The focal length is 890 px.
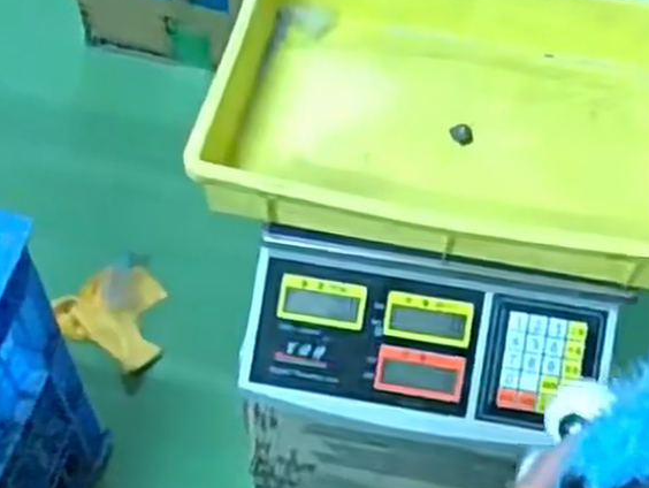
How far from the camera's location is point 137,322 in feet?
3.681

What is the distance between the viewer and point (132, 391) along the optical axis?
3.610ft

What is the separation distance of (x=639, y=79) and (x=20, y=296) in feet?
1.730

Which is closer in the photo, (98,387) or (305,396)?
(305,396)

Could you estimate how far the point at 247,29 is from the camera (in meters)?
0.667

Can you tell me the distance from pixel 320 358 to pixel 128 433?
1.685 feet

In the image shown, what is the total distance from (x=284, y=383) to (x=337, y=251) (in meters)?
0.105

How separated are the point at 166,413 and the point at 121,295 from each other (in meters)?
0.167

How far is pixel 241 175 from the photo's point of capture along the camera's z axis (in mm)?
579

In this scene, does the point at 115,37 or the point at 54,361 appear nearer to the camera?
the point at 54,361

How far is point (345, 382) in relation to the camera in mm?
644

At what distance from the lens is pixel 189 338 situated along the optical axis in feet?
3.652

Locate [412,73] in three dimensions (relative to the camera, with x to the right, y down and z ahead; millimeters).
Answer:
(73, -142, 731)

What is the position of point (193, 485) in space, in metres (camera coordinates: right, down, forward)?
(-0.147, 0.272, 1.024)

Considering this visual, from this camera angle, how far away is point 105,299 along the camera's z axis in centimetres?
114.1

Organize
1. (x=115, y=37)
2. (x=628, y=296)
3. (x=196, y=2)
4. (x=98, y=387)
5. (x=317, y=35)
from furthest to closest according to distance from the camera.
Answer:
(x=115, y=37) > (x=196, y=2) > (x=98, y=387) > (x=317, y=35) > (x=628, y=296)

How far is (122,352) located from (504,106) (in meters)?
0.610

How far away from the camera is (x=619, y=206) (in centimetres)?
64.0

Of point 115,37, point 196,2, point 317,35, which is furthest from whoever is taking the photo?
point 115,37

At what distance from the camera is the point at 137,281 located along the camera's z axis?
1161 mm

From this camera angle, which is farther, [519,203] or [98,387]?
[98,387]

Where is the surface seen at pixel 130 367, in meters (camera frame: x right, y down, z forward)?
(-0.233, 0.149, 1.090)

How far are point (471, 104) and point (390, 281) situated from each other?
0.161 metres
